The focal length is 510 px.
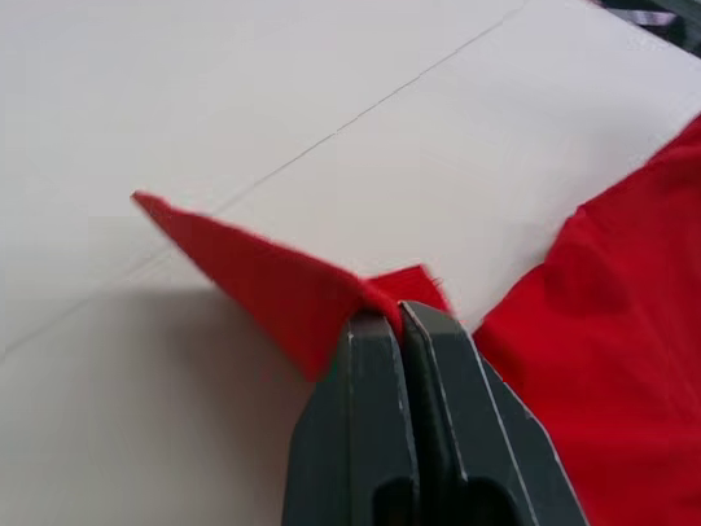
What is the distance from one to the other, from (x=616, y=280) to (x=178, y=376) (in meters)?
0.183

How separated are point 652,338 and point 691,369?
0.068 ft

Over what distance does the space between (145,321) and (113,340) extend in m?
0.012

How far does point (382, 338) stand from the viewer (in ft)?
0.237

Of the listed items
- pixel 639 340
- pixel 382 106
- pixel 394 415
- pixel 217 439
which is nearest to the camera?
pixel 394 415

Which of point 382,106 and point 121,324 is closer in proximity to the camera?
point 121,324

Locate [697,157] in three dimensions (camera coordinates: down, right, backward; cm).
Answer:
(-5.8, 19.3, -28.6)

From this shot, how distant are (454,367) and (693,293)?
21.4 centimetres

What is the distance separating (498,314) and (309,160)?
11.2 centimetres

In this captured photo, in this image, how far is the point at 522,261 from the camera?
23.4cm

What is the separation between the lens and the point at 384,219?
228 millimetres

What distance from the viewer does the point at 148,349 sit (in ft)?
0.519

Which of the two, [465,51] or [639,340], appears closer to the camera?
[639,340]

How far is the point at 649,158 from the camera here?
303mm

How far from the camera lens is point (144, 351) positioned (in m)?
0.157

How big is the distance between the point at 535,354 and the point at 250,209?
12.4 centimetres

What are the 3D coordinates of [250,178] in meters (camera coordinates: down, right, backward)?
(-0.037, -0.044, -0.224)

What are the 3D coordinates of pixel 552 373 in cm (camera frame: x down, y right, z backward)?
(3.9, 7.1, -17.9)

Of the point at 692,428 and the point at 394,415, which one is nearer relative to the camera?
the point at 394,415

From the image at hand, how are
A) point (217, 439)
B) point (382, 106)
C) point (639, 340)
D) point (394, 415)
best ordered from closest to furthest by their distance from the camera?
point (394, 415) < point (217, 439) < point (639, 340) < point (382, 106)

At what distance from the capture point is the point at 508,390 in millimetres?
65

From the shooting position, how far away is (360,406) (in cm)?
6.1

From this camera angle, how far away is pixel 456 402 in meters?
0.062
